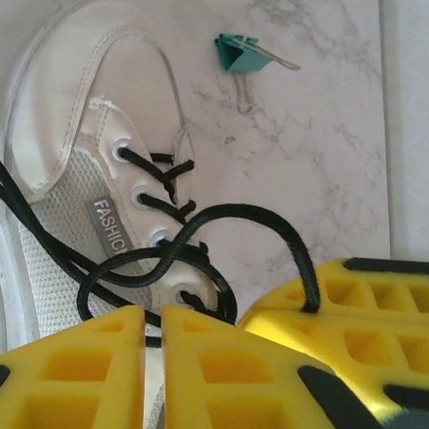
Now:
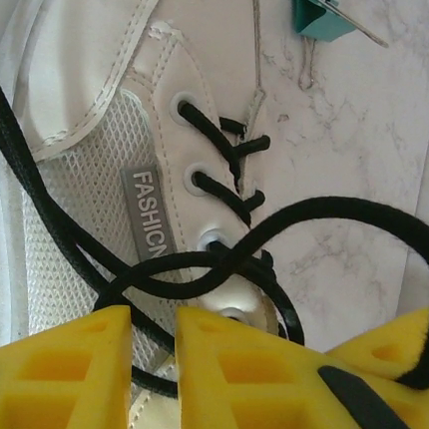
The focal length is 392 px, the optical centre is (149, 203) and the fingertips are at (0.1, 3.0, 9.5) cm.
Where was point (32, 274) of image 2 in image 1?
[35, 286]
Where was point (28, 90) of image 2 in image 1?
[14, 157]
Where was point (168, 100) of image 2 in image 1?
[110, 149]
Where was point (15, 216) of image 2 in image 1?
[17, 248]
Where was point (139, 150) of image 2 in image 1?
[95, 186]
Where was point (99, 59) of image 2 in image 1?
[57, 131]
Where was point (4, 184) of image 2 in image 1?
[6, 227]
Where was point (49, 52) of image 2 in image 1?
[24, 131]
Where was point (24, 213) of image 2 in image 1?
[22, 243]
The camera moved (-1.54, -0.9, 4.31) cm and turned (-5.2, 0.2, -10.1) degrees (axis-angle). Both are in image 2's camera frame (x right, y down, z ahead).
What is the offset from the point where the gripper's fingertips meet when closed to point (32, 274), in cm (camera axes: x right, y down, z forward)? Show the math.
Same point in image 1: (35, 286)
Lens distortion: small
With the camera's turn undone = (35, 286) rotated by (5.2, -0.2, 10.1) degrees = (25, 229)
Shift in y = 229 − 274 = -45 px
Pixels from centre = 229 − 203 = 26 px
Depth = (focal length × move down − pixels from centre × move ahead) ÷ shift = (392 × (-0.9) − 26 × 4.31) ÷ (-45) = (-352.8 − 112.06) ÷ (-45) = -464.86 ÷ (-45) = 10.3 cm
Right of the camera = (x − centre x) × depth ÷ focal length = (32 − 149) × 10.3 ÷ 392 = -3.1 cm
Down from the camera = (y − centre y) × depth ÷ focal length = (274 − 203) × 10.3 ÷ 392 = 1.9 cm
From the fingertips = (right, down, depth) − fingertips = (-3.1, 1.9, 10.3) − (0.1, 3.0, 9.5) = (-3.2, -1.1, 0.8) cm
Would the fingertips close on that exact spot? maybe
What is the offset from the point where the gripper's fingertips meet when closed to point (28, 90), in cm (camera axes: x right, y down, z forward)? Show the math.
Same point in image 1: (14, 157)
Lens distortion: small
With the camera's turn undone = (14, 157) rotated by (5.2, -0.2, 10.1) degrees = (24, 97)
Shift in y = 97 − 90 = 7 px, too small to triangulate
Depth by eye ≈ 10.2 cm
Right of the camera = (x − centre x) × depth ÷ focal length = (28 − 149) × 10.2 ÷ 392 = -3.1 cm
Down from the camera = (y − centre y) × depth ÷ focal length = (90 − 203) × 10.2 ÷ 392 = -2.9 cm
From the fingertips = (right, down, depth) − fingertips = (-3.1, -2.9, 10.2) − (0.1, 3.0, 9.5) = (-3.2, -5.9, 0.7) cm
Would the fingertips close on that exact spot? no
